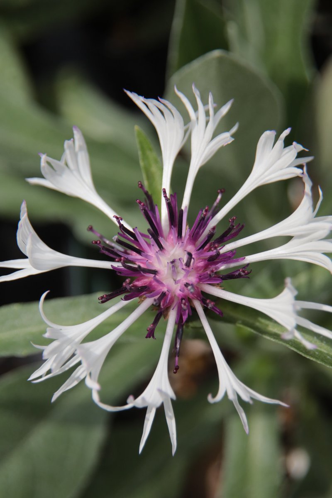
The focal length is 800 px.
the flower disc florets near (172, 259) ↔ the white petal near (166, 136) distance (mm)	21
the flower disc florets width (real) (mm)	25
